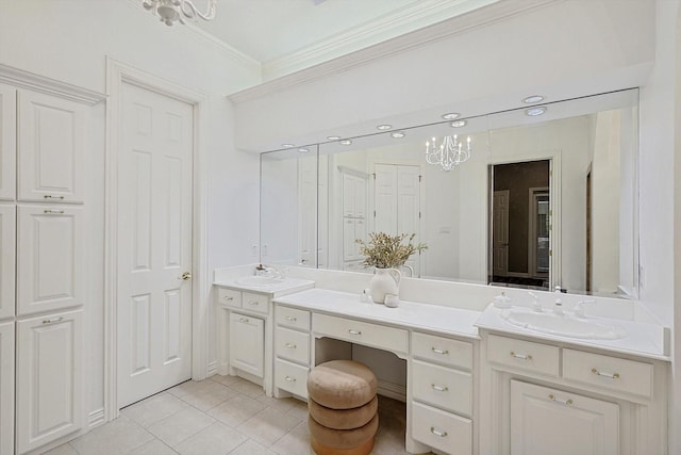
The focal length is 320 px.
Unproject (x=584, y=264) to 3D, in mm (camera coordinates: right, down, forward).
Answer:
(1554, 237, 2018)

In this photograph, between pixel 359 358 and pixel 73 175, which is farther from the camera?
pixel 359 358

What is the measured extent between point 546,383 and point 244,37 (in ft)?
11.6

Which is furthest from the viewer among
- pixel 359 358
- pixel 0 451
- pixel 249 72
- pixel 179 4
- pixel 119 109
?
pixel 249 72

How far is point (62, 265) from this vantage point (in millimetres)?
1984

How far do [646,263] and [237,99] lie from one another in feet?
11.0

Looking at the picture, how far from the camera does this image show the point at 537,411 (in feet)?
5.20

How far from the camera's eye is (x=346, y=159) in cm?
302

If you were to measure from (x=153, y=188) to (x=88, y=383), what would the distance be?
146cm

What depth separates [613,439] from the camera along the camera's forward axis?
1.44 metres

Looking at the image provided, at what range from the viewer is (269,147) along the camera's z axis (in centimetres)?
322

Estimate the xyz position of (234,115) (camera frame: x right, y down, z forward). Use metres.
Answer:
(-1.08, -1.14, 3.23)

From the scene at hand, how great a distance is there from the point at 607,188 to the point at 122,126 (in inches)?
132

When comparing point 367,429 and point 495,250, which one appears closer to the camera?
point 367,429

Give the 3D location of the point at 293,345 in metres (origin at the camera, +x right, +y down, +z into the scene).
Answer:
(-0.36, 0.90, 2.43)

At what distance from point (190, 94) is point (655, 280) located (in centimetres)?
343

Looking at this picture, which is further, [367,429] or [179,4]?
[367,429]

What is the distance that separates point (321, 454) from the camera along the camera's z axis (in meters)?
1.88

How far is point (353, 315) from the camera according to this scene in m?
2.12

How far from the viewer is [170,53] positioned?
2662 millimetres

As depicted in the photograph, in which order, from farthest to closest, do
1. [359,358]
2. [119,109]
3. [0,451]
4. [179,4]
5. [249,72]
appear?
[249,72]
[359,358]
[119,109]
[0,451]
[179,4]

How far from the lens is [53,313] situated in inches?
76.9

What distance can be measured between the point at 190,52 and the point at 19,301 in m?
2.26
